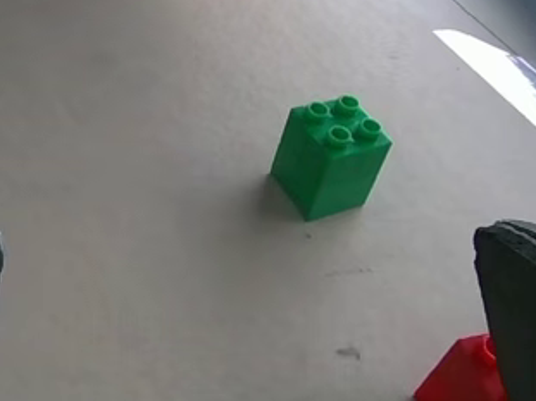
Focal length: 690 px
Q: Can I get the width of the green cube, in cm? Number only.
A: 4.5
